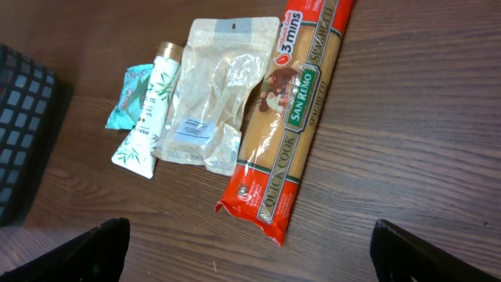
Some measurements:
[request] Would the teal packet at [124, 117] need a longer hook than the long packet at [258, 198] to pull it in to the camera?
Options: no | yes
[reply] yes
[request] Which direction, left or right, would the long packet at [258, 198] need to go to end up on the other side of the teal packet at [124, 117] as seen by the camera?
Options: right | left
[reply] left
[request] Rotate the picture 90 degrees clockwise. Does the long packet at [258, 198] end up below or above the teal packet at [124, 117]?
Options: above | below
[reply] below
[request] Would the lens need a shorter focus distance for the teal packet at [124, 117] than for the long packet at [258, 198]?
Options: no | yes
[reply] no
